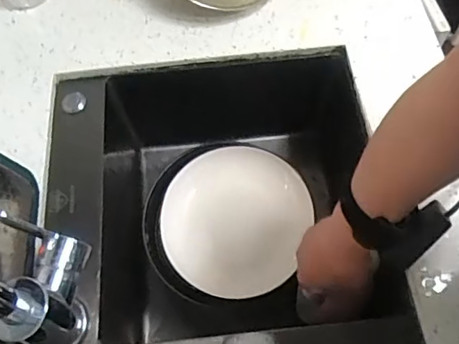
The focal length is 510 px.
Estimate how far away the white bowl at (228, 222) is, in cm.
62.4
